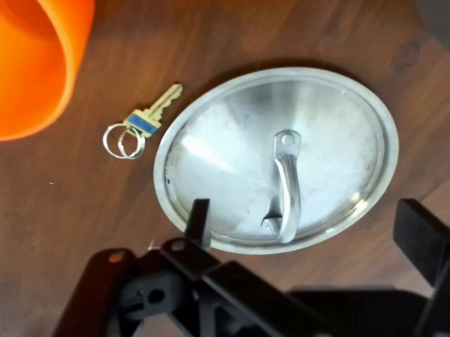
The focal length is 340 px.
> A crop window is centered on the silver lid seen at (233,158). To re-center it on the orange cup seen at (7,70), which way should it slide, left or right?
left
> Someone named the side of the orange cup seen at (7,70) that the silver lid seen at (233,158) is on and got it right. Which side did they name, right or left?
right
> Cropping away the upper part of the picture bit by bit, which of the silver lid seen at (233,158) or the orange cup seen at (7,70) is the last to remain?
the silver lid
